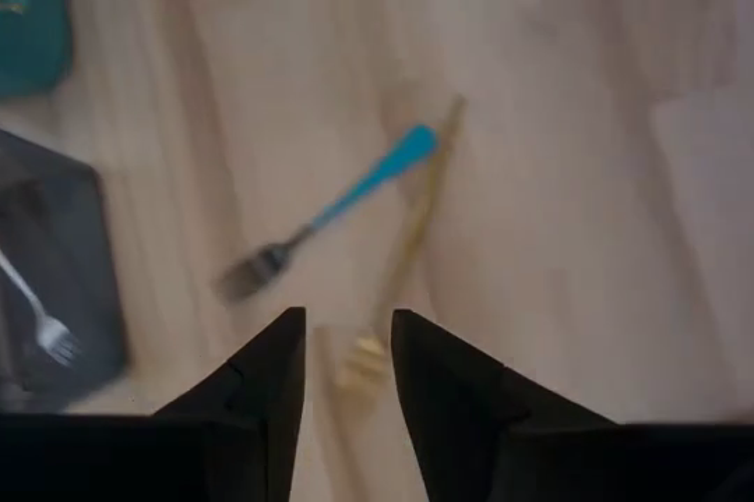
If I wanted my jaws lined up with the blue-handled utensil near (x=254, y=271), how far would I slide sideways? Use centimetres.

left 5

Along the approach direction, how far is the blue-handled utensil past the fingertips? Use centimetres. Digits only.

19

